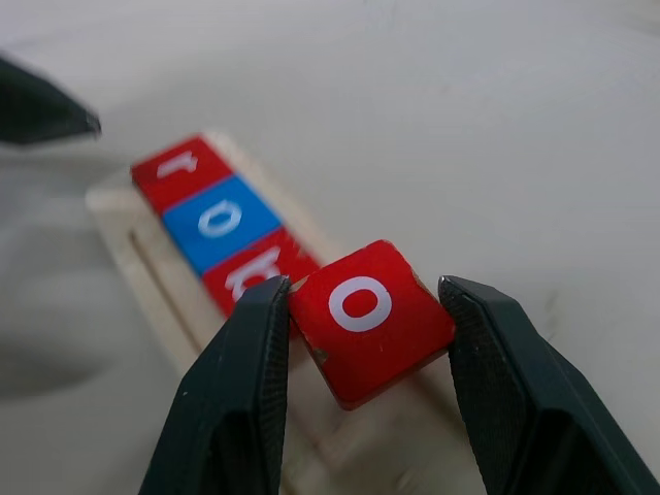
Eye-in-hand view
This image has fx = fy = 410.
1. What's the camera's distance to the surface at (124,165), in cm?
Around 16.6 centimeters
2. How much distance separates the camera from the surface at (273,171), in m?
Around 0.158 meters
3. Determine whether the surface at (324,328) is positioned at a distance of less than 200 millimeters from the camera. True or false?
True
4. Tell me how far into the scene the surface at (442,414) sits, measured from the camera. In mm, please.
Around 99 millimeters
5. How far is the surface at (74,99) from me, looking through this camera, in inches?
Around 4.7 inches
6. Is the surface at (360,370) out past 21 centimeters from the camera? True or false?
False
